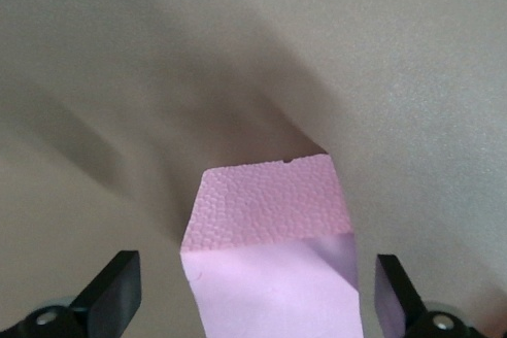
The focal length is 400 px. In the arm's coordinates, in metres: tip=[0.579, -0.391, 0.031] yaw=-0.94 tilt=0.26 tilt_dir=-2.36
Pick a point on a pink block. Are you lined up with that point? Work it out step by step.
Pink block: at (270, 247)
Going straight down, the gripper lands at: (258, 273)
Error right in the picture ≈ 0.005 m
Error up in the picture ≈ 0.029 m
Picture right, in the arm's axes = (cos(yaw), sin(yaw)) = (cos(-0.94), sin(-0.94)) = (0.590, -0.808)
Picture up, in the arm's axes = (-sin(yaw), cos(yaw)) = (0.808, 0.590)
Move = error right × picture right + error up × picture up = 0.005 × (0.590, -0.808) + 0.029 × (0.808, 0.590) = (0.026, 0.013) m
New position = tip + move = (0.579, -0.391) + (0.026, 0.013) = (0.605, -0.378) m
Distance to move = √(0.026² + 0.013²) = 0.029 m
Lined up (within 0.02 m)? 0.029 ≥ 0.02, so no
